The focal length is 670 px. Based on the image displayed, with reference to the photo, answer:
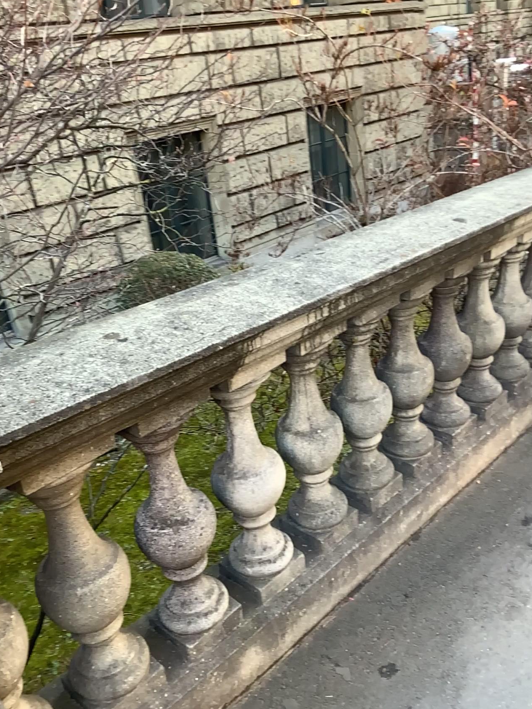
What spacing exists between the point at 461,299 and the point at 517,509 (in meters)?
0.80

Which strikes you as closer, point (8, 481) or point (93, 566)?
point (8, 481)

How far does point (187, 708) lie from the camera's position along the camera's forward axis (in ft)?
5.52

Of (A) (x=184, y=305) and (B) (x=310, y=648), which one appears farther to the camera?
(B) (x=310, y=648)

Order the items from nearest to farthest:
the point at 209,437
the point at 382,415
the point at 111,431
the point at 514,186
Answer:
the point at 111,431 → the point at 382,415 → the point at 514,186 → the point at 209,437

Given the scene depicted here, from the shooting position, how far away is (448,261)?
6.90ft

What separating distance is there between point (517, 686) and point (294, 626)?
2.01 ft

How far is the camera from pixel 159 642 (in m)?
1.65

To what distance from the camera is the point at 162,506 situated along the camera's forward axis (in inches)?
62.7

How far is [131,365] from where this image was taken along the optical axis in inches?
50.2

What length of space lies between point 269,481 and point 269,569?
0.88ft

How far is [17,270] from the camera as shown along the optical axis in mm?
1884

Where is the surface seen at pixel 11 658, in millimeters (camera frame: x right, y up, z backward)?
(-510, -608, -1355)

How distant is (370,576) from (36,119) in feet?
5.45

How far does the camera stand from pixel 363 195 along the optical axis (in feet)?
10.0

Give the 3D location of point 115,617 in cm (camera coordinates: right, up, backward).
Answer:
(-34, -59, -152)

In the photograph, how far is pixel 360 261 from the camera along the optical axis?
1.79 metres

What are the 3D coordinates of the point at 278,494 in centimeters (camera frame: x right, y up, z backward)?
(4, -43, -204)

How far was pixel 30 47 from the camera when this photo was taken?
151 centimetres

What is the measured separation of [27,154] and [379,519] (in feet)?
4.98

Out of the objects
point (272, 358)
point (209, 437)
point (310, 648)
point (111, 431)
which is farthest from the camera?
point (209, 437)

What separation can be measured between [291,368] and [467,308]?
0.97 metres

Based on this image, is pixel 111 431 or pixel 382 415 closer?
pixel 111 431
